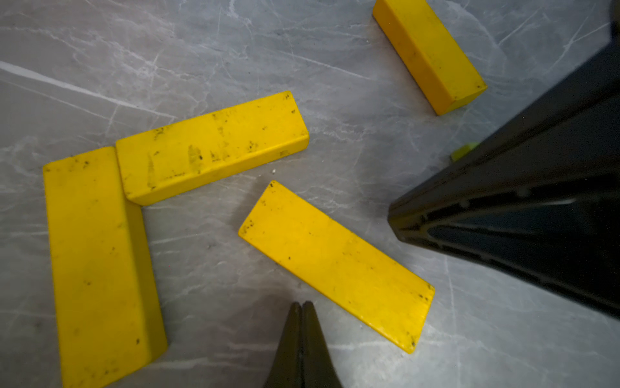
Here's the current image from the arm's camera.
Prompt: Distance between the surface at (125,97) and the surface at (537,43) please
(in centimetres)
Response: about 30.5 centimetres

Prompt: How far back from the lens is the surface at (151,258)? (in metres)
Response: about 0.104 metres

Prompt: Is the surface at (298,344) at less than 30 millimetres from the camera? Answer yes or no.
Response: no

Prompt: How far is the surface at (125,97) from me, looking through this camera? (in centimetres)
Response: about 12.6 centimetres

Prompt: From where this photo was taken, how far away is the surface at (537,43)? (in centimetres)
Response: about 17.7 centimetres

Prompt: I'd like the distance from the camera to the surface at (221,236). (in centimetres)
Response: about 11.1 centimetres

